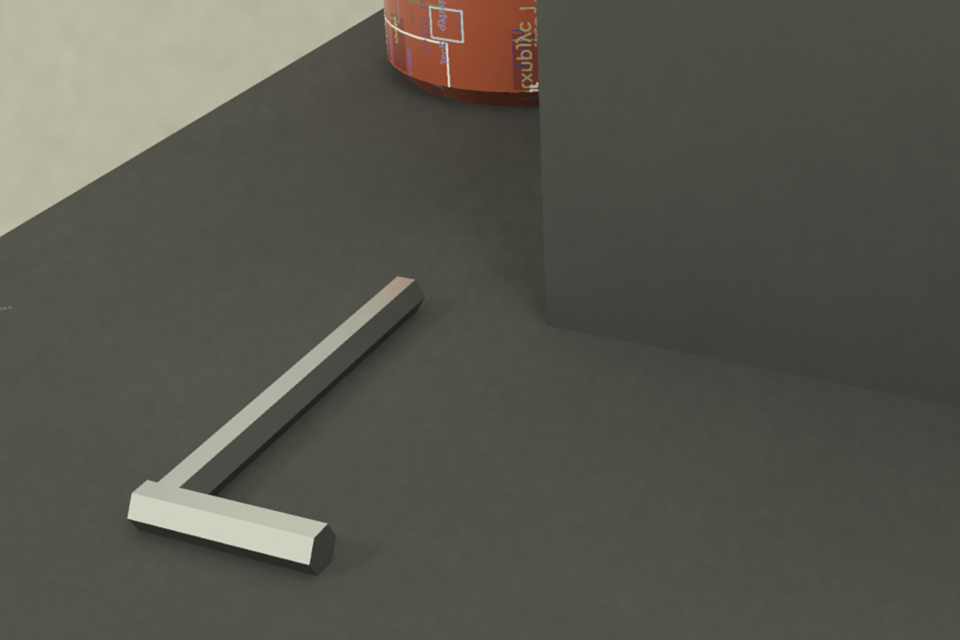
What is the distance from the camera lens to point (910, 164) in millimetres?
256

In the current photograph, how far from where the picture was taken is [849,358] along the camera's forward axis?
27.7 centimetres

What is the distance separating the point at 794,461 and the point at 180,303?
13.4 centimetres

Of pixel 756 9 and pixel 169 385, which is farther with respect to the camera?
pixel 169 385

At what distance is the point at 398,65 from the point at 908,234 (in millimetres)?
206

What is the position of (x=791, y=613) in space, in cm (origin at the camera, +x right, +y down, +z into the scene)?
(4.4, 4.2, 22.2)

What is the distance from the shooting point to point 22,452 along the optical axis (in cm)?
27.2

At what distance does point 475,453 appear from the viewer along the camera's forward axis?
0.265 meters

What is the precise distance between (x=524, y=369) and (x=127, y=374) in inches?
2.97

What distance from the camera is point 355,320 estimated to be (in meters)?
0.296

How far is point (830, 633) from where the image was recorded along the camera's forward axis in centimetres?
21.8

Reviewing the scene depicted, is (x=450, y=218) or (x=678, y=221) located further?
(x=450, y=218)

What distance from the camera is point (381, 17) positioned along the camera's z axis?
0.506 meters

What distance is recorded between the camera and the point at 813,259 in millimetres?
272

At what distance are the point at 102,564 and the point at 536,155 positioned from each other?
18.3cm

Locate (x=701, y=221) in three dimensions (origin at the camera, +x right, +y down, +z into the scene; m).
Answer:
(0.040, -0.018, 0.280)

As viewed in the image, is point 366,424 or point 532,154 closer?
point 366,424
